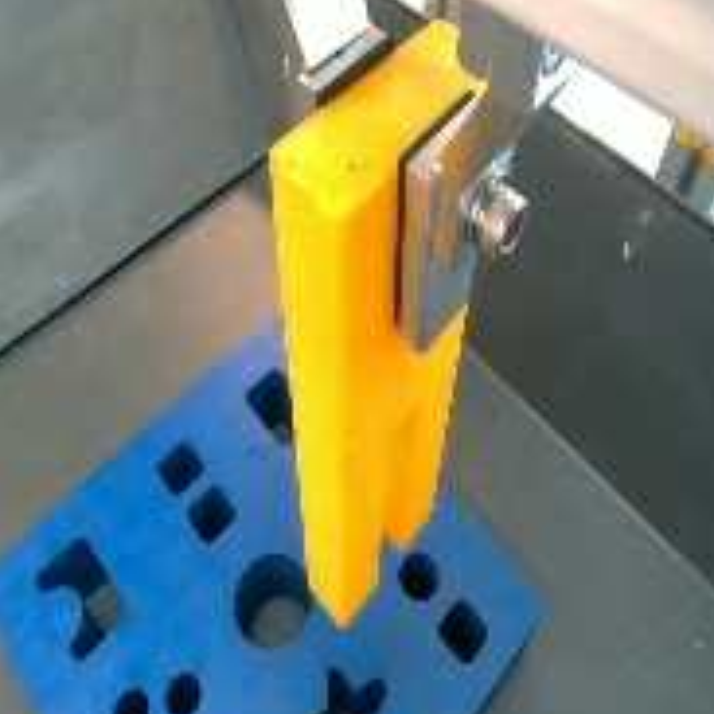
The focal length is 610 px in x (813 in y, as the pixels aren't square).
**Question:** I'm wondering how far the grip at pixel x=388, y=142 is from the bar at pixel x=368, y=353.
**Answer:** 0.040 m

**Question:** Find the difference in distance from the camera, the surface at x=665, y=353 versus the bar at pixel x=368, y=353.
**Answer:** 0.227 m

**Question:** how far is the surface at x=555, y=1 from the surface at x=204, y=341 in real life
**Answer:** 0.434 m

